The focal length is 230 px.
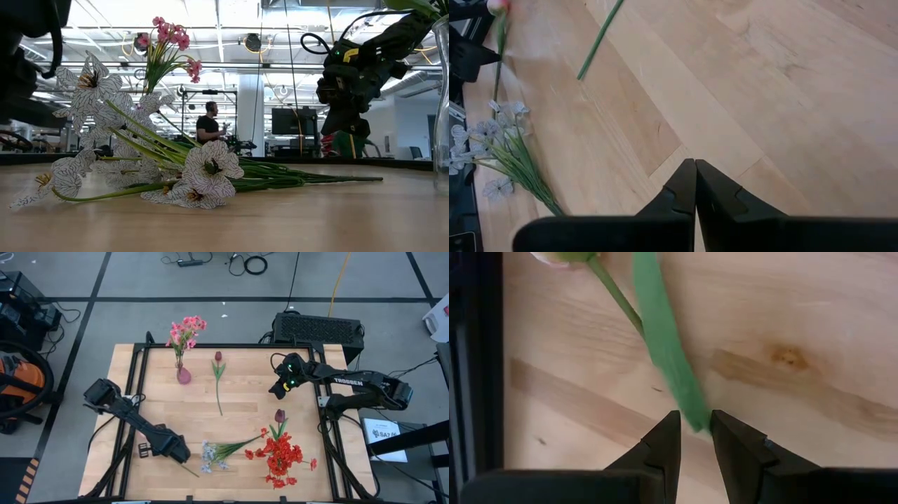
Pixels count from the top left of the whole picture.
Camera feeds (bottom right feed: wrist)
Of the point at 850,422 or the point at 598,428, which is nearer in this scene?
the point at 850,422

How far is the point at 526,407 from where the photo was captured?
166 mm

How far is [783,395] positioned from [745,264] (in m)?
0.060

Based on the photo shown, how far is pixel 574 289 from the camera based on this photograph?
12.1cm

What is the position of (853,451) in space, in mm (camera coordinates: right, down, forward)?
(81, 33, 103)

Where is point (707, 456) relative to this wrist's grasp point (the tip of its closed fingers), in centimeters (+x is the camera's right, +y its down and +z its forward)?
(0.8, 2.4, 1.9)

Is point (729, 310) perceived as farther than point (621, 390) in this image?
No

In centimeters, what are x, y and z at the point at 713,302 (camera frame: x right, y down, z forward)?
(1.7, -3.5, 10.1)

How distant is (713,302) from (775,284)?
0.026 metres

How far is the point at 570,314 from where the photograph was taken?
127 millimetres

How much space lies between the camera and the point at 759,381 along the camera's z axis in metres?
0.106

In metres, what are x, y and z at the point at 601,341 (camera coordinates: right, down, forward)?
(-0.042, -0.021, 0.127)

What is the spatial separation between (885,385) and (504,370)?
0.217 m

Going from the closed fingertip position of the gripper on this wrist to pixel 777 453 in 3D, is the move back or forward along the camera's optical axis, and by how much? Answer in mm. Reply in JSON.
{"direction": "back", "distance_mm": 48}

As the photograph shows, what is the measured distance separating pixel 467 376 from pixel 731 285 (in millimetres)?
171

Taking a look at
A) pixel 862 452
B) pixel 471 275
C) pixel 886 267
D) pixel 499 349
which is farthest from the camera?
pixel 499 349

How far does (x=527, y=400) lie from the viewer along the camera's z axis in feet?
0.533

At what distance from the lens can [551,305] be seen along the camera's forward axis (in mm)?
129

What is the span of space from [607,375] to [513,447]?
0.125 metres

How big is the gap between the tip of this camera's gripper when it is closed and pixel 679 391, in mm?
17

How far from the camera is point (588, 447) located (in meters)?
0.159

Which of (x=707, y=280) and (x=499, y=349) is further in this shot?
(x=499, y=349)

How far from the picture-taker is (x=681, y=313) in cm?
10.7

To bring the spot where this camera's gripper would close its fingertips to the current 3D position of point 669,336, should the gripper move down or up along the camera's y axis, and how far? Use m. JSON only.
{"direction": "up", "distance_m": 0.040}

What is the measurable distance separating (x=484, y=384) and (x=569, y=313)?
0.291 ft

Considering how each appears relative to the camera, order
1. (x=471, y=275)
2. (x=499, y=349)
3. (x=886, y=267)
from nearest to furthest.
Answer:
1. (x=886, y=267)
2. (x=471, y=275)
3. (x=499, y=349)

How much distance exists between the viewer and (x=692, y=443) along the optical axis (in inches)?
5.05
